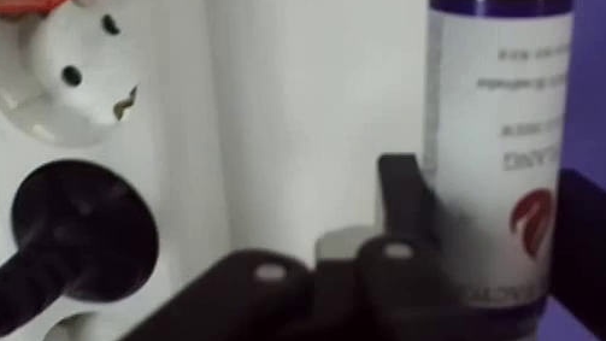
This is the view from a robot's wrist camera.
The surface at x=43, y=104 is 2.7 centimeters above the table.
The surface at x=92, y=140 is 3.8 centimeters above the table.
